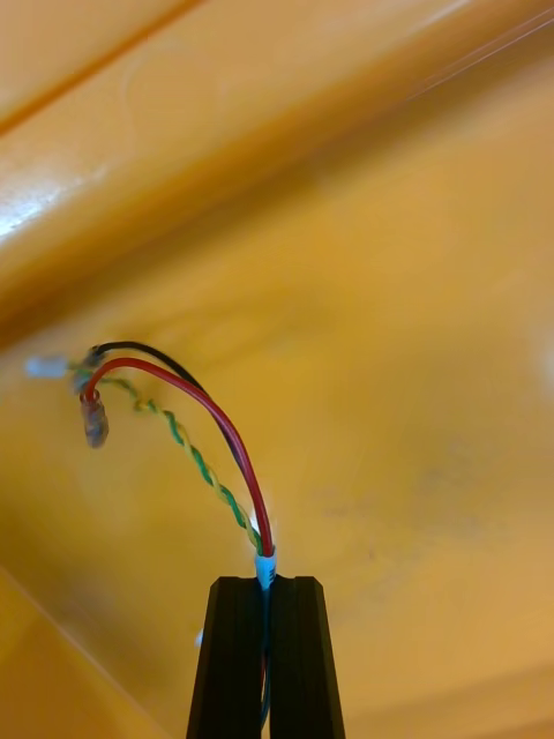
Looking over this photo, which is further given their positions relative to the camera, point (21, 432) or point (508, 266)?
point (21, 432)

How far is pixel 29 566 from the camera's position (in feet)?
0.572

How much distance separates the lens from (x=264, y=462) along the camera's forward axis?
15.5cm

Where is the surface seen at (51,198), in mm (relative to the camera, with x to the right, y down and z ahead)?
(-30, -24, 62)

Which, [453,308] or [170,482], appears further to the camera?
[170,482]

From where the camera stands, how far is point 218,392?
14.5cm

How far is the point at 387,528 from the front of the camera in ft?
0.543

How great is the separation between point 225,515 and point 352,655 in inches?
3.59

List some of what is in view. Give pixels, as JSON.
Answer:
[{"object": "cable", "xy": [233, 434]}]

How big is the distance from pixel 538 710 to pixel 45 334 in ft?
0.856

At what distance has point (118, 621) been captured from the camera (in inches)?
7.32

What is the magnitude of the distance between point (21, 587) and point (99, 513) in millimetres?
53

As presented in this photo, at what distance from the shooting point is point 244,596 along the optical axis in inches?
3.82

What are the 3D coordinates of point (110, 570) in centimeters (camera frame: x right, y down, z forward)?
(-6.1, 7.8, 17.5)

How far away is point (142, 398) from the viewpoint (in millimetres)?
146

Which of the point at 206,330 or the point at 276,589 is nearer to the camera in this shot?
the point at 276,589

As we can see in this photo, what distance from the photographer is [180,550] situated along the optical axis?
17.0 centimetres
